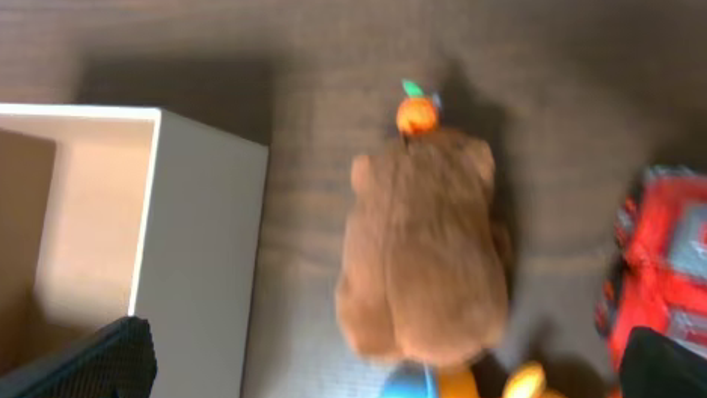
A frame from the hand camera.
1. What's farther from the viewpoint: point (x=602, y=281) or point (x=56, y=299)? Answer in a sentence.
Measured from the camera, the farther of point (x=602, y=281) and point (x=56, y=299) is point (x=56, y=299).
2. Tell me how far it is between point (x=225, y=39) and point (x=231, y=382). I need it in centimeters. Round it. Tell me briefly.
Straight-line distance, point (x=225, y=39) to point (x=231, y=382): 22 cm.
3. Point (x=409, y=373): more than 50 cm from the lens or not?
no
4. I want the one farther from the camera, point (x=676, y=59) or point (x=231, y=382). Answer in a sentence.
Seen from the camera, of point (x=676, y=59) and point (x=231, y=382) the further one is point (x=231, y=382).
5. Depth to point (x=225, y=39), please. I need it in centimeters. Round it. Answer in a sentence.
From the lens, point (x=225, y=39) is about 34 cm away.
